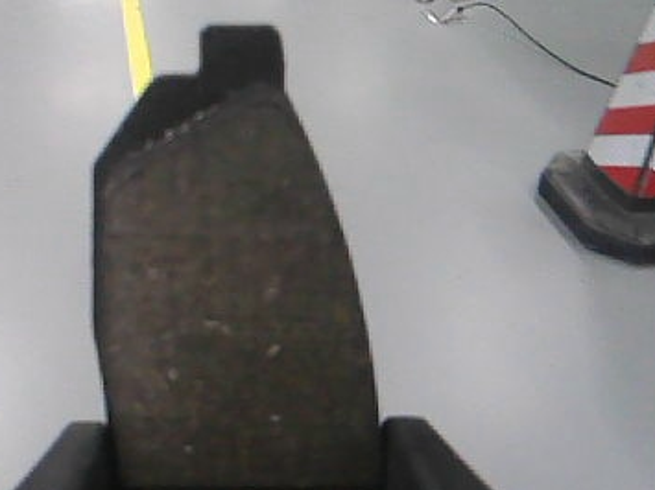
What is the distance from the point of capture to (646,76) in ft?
6.066

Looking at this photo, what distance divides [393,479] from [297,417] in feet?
0.050

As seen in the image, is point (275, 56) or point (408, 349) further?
point (408, 349)

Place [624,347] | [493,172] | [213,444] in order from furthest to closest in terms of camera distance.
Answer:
[493,172], [624,347], [213,444]

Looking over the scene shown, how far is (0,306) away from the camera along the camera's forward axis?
1.625 metres

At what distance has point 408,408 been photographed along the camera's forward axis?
1.509 m

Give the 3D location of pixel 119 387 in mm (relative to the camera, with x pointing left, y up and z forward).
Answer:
(29, -20, 122)

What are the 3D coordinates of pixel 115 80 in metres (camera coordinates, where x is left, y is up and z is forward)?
(0.571, 0.445, 2.407)

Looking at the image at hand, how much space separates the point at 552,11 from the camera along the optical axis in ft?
9.743

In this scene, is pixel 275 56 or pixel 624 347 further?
pixel 624 347

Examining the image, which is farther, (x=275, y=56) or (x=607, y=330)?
(x=607, y=330)

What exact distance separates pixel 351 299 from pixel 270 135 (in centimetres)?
2.7

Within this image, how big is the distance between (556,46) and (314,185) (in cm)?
275.7

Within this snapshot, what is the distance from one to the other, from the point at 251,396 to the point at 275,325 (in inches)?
0.42

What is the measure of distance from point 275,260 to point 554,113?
2373 mm

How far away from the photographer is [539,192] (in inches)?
81.55

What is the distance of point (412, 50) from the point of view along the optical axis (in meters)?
2.672

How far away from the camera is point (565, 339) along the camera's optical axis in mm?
1684

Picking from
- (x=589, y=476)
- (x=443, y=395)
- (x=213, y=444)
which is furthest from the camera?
(x=443, y=395)

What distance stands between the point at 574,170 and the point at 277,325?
2.005 meters

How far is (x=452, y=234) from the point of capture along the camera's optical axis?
76.06 inches

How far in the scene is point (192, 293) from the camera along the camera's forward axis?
127mm

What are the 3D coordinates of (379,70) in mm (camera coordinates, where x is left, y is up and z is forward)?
(-141, 485, 2554)
